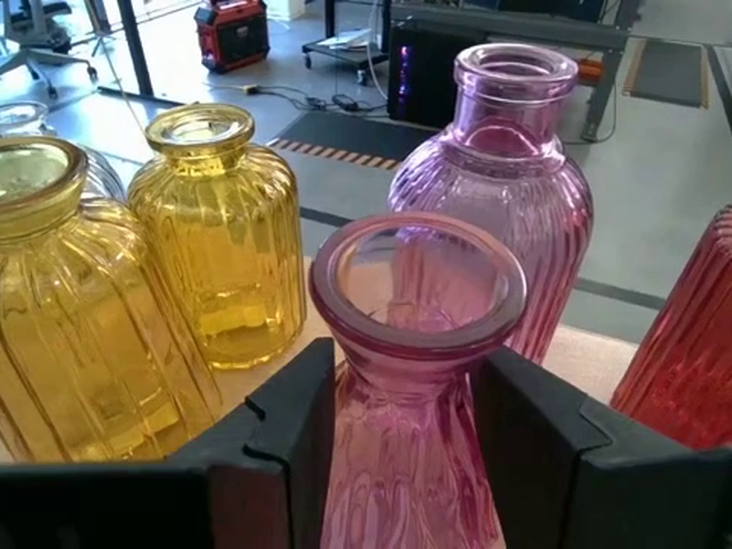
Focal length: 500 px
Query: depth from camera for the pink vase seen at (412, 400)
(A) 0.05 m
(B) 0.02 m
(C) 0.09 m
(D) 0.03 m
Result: C
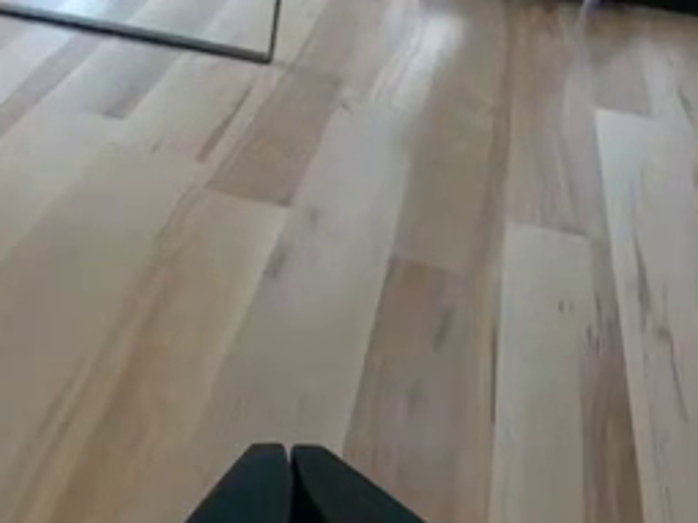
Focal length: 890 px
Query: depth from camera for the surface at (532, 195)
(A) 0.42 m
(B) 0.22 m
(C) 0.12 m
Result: A
